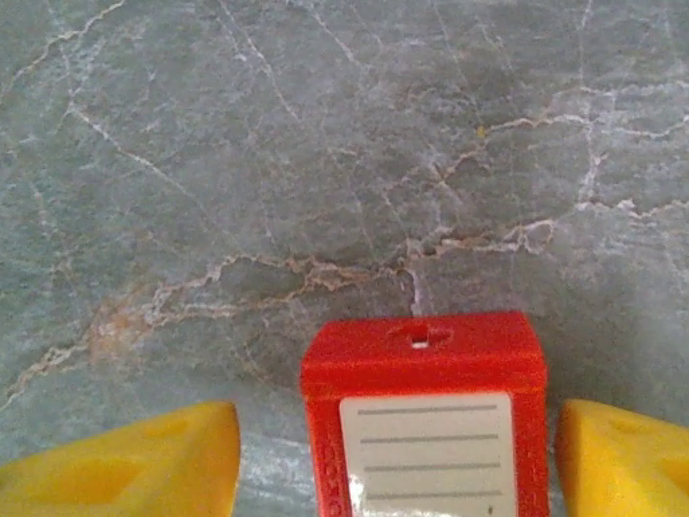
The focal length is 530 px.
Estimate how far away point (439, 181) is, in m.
0.096
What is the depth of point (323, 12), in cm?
9.2
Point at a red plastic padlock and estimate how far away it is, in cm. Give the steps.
Pixel: (427, 406)
Opposite edges: (310, 436), (545, 432)
Span in the image = √((545 - 310)² + (436 - 432)²) = 235 px
Physical span ≈ 3.8 cm
Distance from the camera = focal length × physical span / span in the image = 530 × 3.8 / 235 = 8.6 cm
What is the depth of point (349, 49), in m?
0.093
